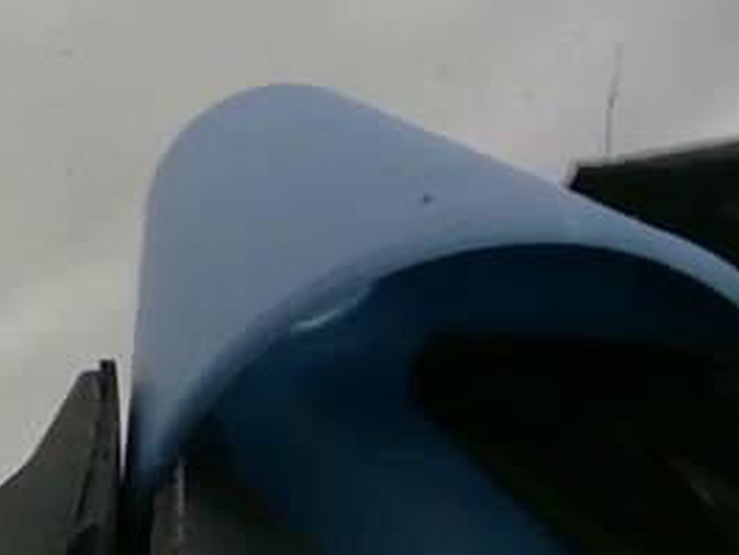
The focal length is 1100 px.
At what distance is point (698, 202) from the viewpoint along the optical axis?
0.170 metres

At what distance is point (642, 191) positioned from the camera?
17.4 cm

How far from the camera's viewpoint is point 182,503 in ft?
0.319

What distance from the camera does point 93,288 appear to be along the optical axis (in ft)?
1.218

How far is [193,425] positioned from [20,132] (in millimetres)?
269

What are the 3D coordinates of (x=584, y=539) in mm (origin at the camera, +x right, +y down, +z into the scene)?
(27, 33, 144)

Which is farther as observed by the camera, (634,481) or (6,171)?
(6,171)

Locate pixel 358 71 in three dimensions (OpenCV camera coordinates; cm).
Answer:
(-0.5, -8.0, 43.0)

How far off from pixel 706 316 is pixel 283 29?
0.301m

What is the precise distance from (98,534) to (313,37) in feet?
1.149

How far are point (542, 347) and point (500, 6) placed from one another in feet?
1.141

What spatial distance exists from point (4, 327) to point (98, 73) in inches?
3.76

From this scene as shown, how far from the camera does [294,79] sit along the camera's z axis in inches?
16.36

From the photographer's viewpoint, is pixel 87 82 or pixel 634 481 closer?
pixel 634 481

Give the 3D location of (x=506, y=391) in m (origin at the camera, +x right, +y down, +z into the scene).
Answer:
(0.017, 0.014, 0.142)

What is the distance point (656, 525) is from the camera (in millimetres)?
134

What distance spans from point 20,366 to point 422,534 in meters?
0.233

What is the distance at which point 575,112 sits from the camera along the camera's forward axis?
48.4cm

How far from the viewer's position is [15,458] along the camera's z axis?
354 millimetres

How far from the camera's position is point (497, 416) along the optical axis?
0.476ft
